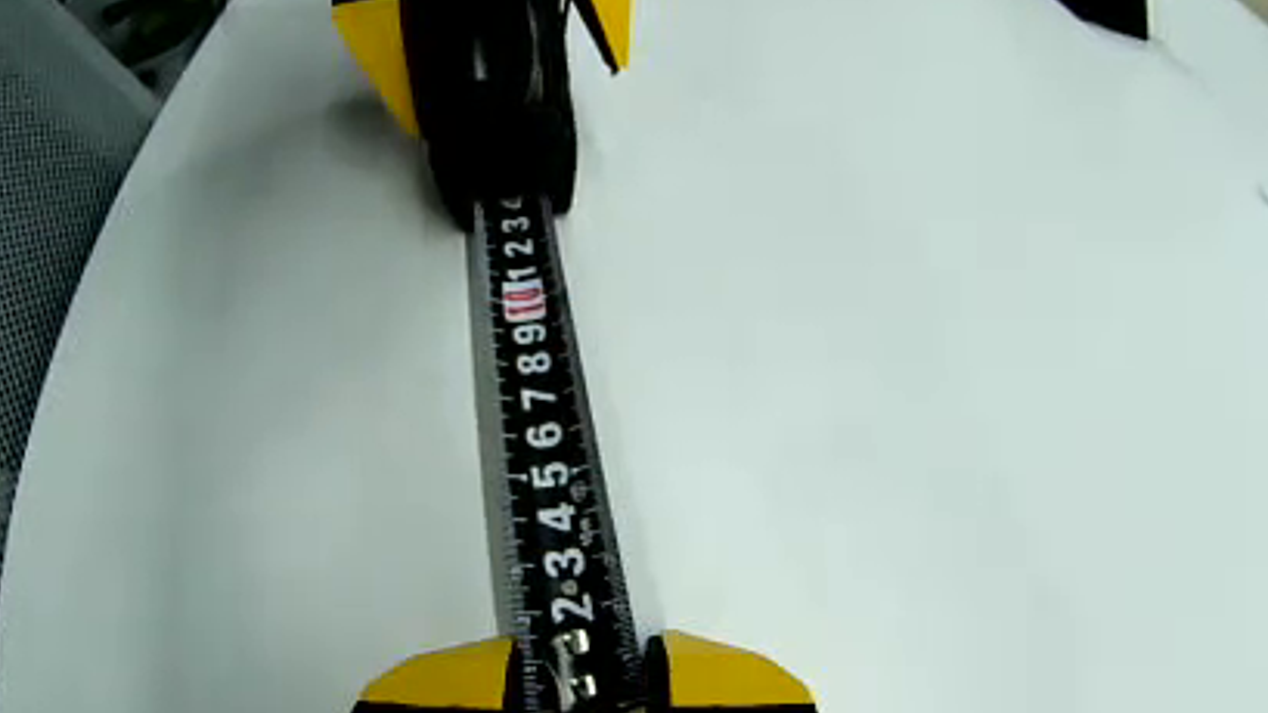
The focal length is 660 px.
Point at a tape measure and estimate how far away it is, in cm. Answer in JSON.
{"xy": [562, 593], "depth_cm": 11.8}
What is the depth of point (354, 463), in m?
0.149
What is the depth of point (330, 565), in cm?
13.4
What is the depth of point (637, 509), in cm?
13.9
